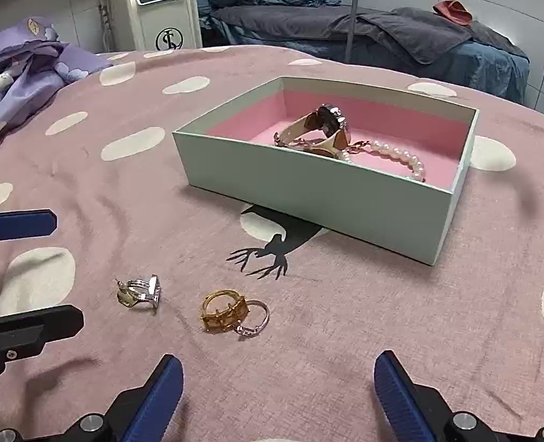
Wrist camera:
| the watch at [324, 124] depth estimate | 281 mm |
| the spot at [141, 215] camera range | 233 mm |
| front-most of the pale green box at [324, 199], the treatment bed at [387, 39] | the pale green box |
| the spot at [51, 401] distance from lens | 117 mm |
| the spot at [222, 307] vs the spot at [130, 36] closest | the spot at [222, 307] |
